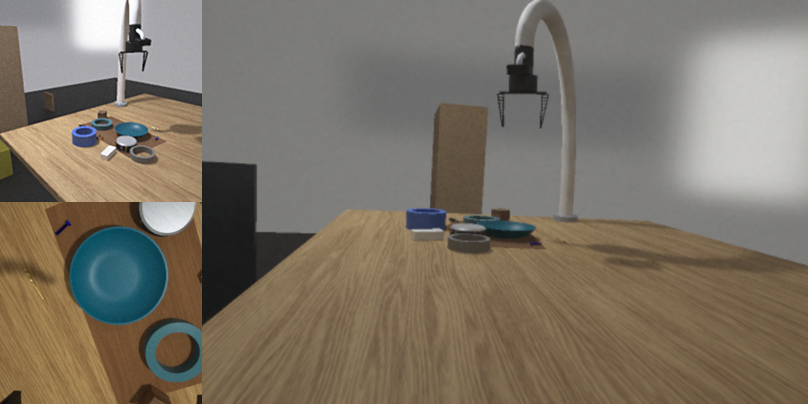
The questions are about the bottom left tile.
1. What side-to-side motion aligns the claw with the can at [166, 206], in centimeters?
8.9 right
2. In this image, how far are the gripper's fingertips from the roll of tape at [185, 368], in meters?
0.328
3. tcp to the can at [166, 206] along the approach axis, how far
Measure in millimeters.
239
